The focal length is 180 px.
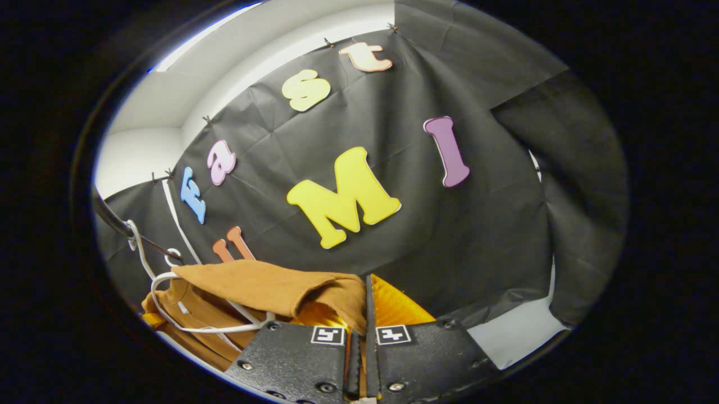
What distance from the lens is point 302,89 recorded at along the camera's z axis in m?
0.609

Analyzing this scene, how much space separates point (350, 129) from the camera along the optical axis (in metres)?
0.622

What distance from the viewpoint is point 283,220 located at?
649mm

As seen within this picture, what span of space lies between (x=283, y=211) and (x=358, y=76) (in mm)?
736

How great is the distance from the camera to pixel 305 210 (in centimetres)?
64.1

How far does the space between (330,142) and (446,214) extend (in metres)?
0.538

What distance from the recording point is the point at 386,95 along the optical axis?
59.7 cm

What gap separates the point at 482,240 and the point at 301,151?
0.862m

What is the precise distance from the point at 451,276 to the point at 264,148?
1023 millimetres

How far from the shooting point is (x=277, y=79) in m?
0.595

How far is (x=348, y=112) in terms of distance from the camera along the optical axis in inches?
24.30

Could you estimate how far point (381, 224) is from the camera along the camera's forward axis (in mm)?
642

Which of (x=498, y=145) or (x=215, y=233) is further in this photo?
(x=215, y=233)

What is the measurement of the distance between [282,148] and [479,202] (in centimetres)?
83.9

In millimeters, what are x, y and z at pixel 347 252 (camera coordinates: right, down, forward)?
(-47, 196, 655)

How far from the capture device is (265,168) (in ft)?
2.100

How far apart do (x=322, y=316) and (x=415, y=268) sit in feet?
2.203

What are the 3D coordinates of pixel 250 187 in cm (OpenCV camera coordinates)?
(-45.4, -9.2, 64.5)

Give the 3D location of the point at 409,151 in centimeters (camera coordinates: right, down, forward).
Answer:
(18.0, -23.0, 61.4)
